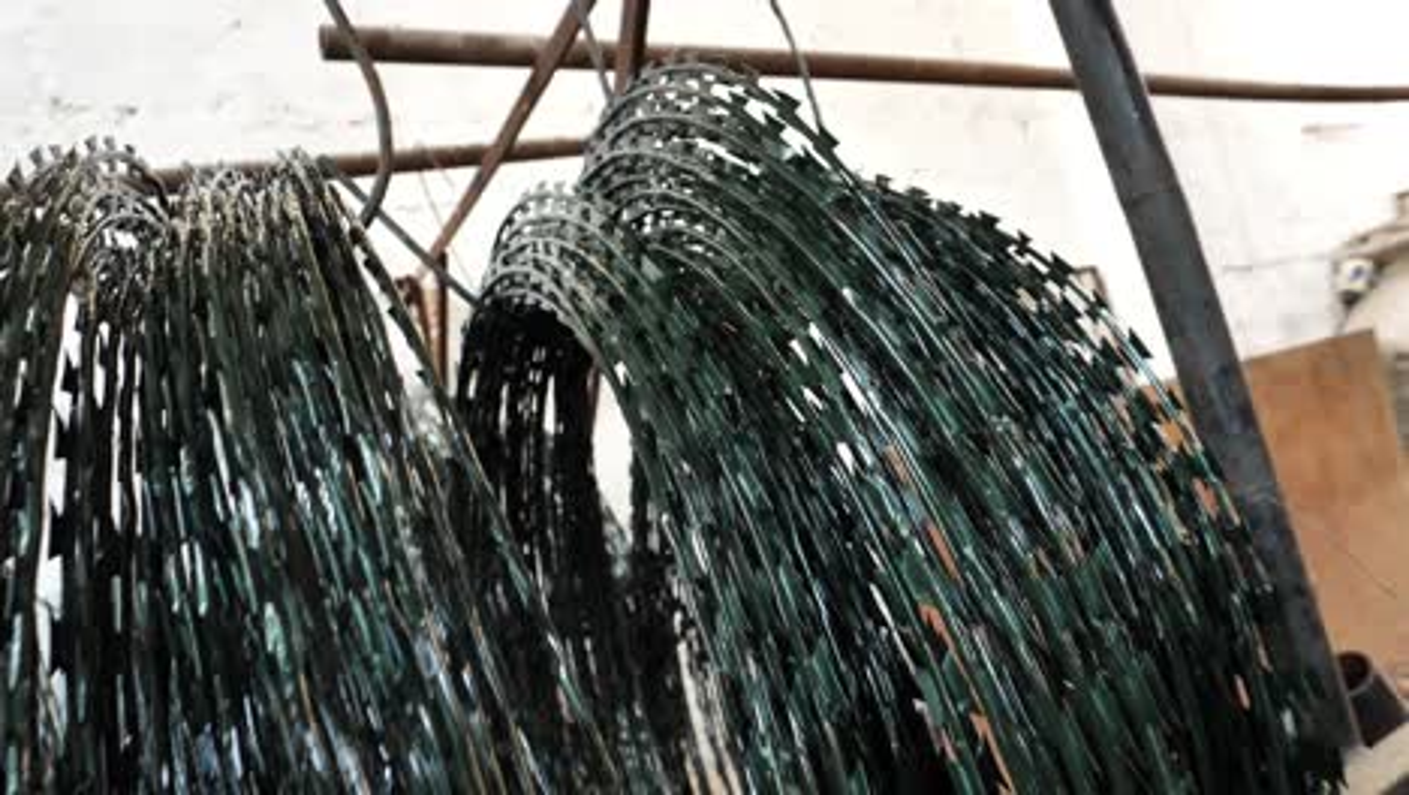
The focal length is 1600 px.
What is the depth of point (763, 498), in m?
1.091
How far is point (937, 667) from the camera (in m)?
1.037
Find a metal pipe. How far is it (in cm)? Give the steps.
Position in the image: (398, 161)
Endpoints: (155, 173), (582, 149)
Span in pixels = sqrt((582 - 155)^2 + (173 - 149)^2) = 428 px
Actual span ≈ 50.0 cm
Distance = focal length * actual span / span in pixels = 1600 * 50.0 / 428 = 186.9 cm
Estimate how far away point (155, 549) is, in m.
1.083
